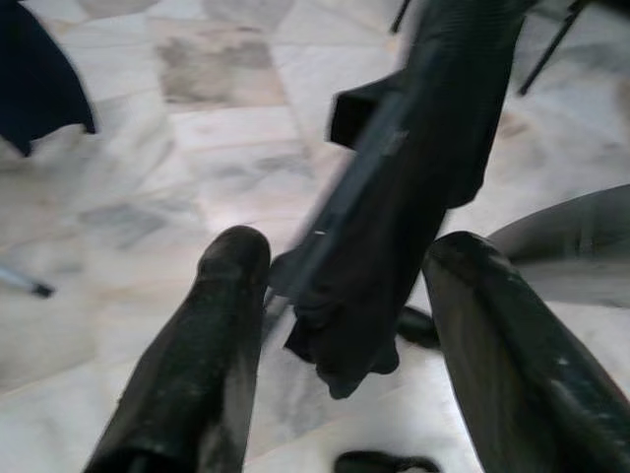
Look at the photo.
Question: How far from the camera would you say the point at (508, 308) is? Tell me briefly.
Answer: The depth is 6.8 cm.

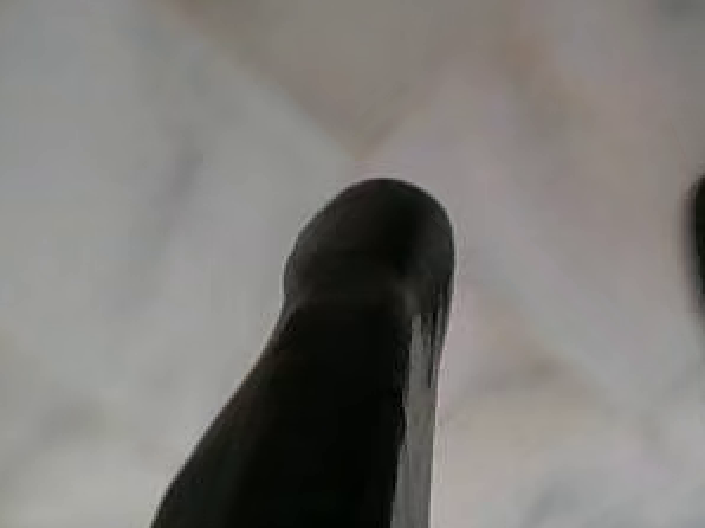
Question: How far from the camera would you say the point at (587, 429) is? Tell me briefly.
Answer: The depth is 66.1 cm.

